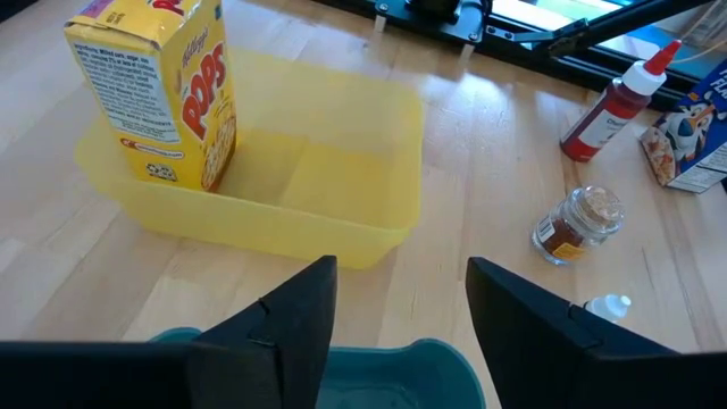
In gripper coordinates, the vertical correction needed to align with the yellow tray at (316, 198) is 3.3 cm down.
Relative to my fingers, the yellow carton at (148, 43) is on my left.
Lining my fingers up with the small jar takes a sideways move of 13.9 cm right.
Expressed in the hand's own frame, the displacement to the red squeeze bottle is 20.7 cm right, 4.1 cm up and 22.2 cm forward.
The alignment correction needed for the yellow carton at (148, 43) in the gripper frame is 10.4 cm left and 6.8 cm up.
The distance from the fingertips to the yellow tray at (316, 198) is 17.9 cm.
